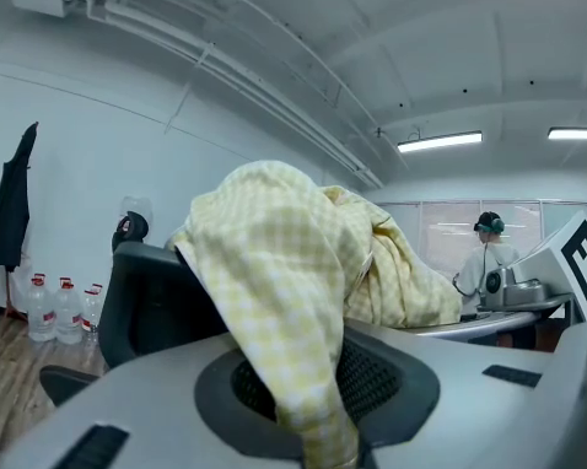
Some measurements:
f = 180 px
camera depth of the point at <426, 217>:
2.79 m.
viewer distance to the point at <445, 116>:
1.89 m.
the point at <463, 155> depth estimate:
2.34 m.
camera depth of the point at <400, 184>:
3.21 m.
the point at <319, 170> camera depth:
2.99 m.
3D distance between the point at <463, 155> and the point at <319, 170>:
2.63 m.
